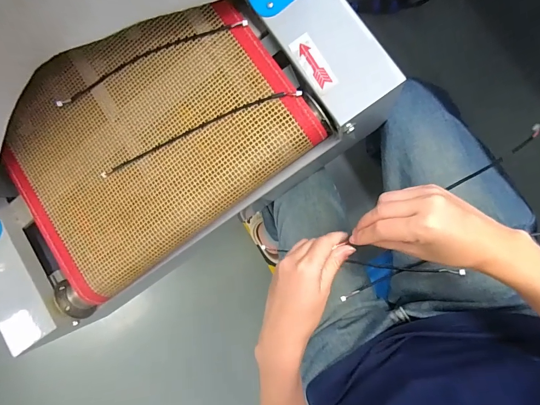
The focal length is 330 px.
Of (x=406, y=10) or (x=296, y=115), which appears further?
(x=406, y=10)

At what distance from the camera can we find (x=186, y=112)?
1.390 feet

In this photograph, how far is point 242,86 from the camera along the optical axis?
0.405 metres

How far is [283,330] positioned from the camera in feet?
1.002

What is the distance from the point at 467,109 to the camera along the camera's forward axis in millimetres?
961

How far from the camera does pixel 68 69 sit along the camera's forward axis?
1.496ft

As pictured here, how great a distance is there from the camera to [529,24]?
0.843 m

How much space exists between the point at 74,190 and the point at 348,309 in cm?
40.2

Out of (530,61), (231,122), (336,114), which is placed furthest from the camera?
(530,61)

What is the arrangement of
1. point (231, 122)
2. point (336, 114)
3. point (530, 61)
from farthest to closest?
point (530, 61), point (231, 122), point (336, 114)

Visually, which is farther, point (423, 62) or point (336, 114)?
point (423, 62)

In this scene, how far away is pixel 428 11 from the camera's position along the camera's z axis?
91.7 cm

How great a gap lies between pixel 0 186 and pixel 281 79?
0.426 metres

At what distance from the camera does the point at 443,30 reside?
0.923m

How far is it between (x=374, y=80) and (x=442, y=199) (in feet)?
0.538

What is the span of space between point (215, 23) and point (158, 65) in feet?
0.300

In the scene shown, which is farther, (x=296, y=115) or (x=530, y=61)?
(x=530, y=61)

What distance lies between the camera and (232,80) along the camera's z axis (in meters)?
0.410

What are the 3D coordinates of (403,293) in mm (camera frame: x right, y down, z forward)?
(185, 125, 456)

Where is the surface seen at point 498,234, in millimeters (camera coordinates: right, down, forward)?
(189, 27, 275)

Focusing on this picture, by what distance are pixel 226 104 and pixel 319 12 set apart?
0.490 feet

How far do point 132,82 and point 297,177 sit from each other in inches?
11.19

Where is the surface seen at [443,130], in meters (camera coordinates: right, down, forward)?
(0.241, -0.100, 0.458)
